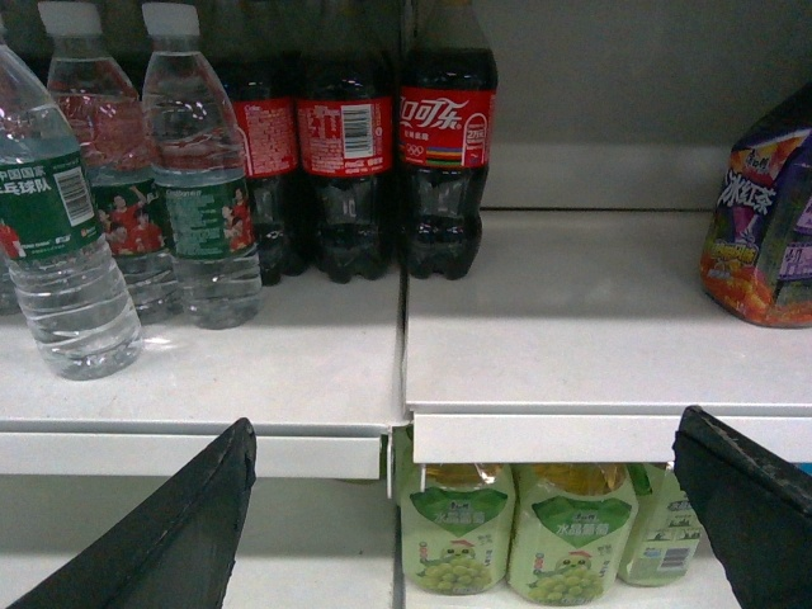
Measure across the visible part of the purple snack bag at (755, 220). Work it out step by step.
Actual span ≈ 15.0 cm
Edges: (755, 123), (755, 324)
Span in pixels = 324 − 123 = 201 px
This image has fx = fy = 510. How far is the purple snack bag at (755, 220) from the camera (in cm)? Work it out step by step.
Distance = focal length × actual span / span in pixels = 510 × 15.0 / 201 = 38.1 cm
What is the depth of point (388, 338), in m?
0.40
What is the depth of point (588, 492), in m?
0.40
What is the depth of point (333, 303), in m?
0.44
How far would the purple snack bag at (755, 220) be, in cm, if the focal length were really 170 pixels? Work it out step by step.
Distance = focal length × actual span / span in pixels = 170 × 15.0 / 201 = 12.7 cm
